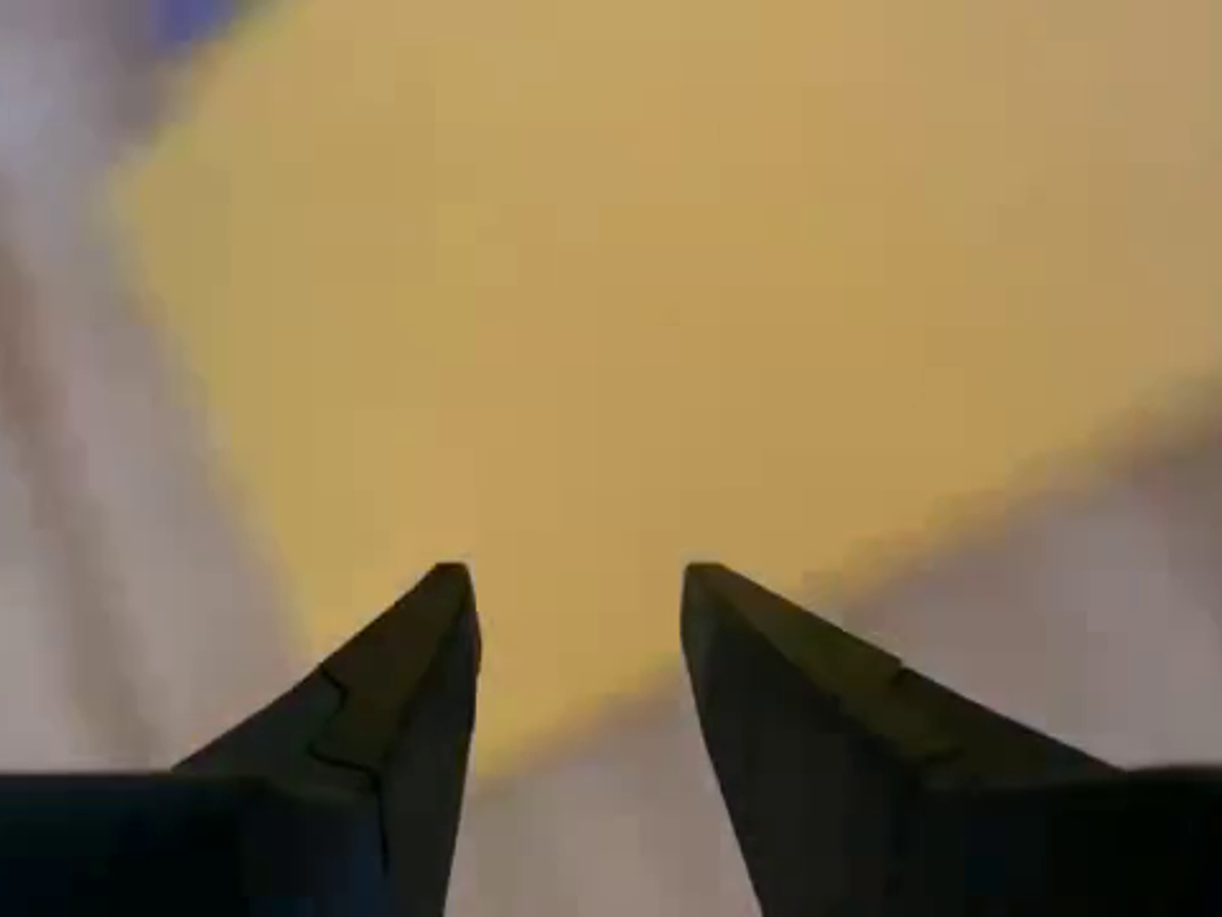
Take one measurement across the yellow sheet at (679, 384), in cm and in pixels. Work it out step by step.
Actual size ≈ 26.1 cm
Endpoints: (199, 384), (1190, 384)
Size in the image = 1190 - 199 = 991 px
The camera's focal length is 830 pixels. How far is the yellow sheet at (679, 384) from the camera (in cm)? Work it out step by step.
Distance from the camera = focal length · actual size / size in the image = 830 · 26.1 / 991 = 21.9 cm
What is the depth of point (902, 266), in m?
0.18
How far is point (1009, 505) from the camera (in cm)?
17.5
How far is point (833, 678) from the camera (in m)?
0.07
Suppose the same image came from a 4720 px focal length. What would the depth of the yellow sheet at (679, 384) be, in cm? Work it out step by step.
Distance from the camera = focal length · actual size / size in the image = 4720 · 26.1 / 991 = 124.3 cm
